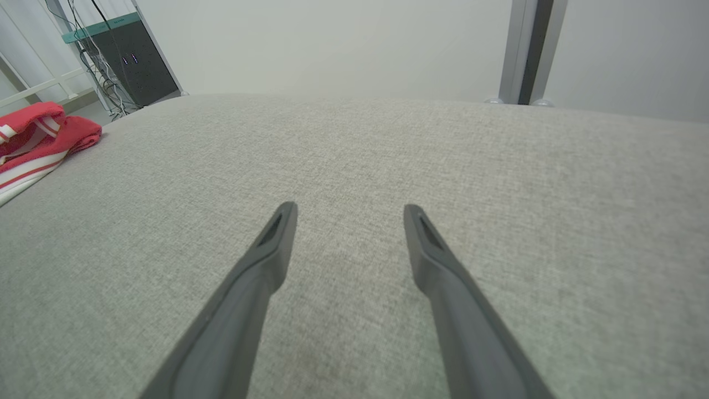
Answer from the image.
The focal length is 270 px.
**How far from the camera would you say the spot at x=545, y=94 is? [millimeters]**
448 mm

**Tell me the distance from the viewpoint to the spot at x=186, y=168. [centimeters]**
21.8 cm

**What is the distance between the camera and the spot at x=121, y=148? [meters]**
0.291 m

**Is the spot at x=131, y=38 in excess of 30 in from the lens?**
Yes

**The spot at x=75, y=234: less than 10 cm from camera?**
No

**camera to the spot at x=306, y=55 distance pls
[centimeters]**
61.2 cm

